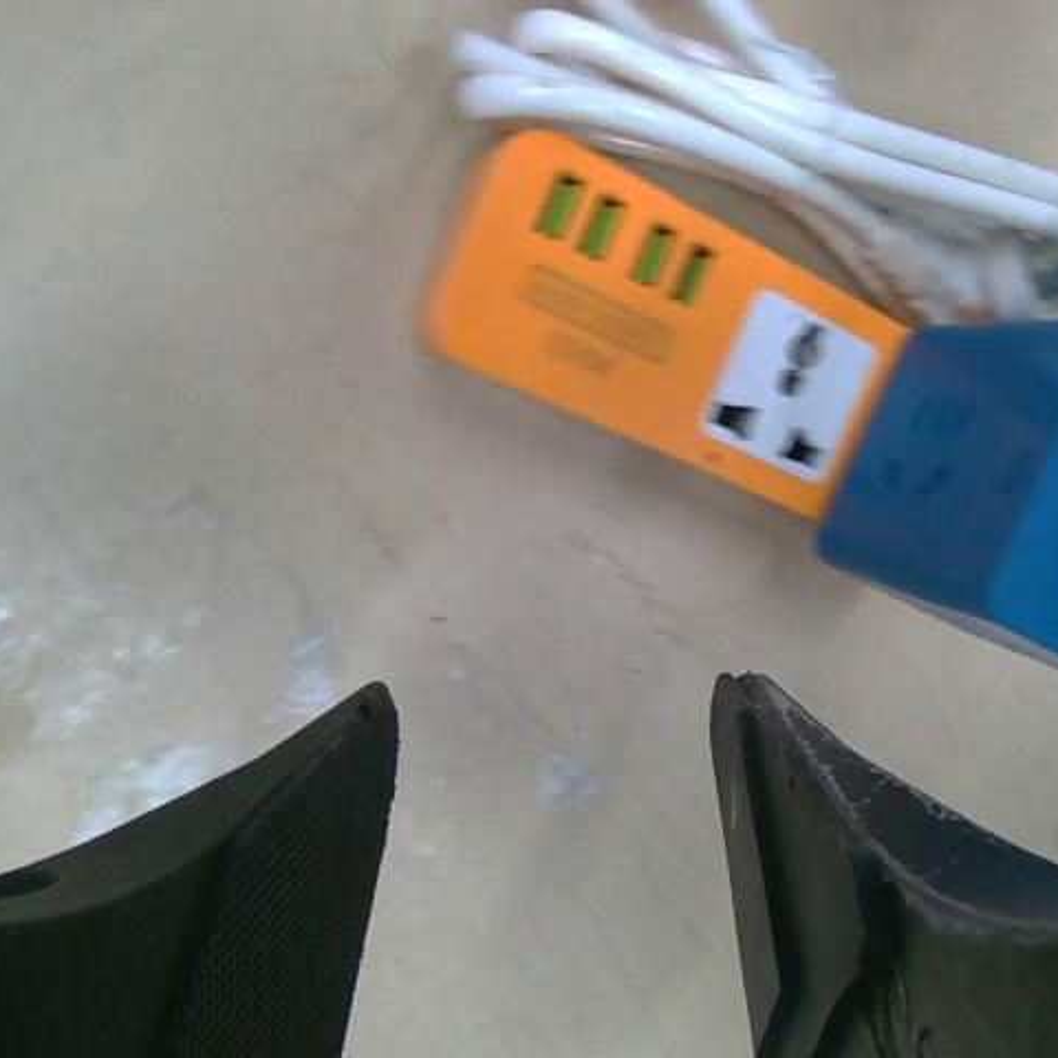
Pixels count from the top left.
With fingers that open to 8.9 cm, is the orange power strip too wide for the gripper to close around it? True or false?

false

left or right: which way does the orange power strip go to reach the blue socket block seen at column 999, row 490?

right

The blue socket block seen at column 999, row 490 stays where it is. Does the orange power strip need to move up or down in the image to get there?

down

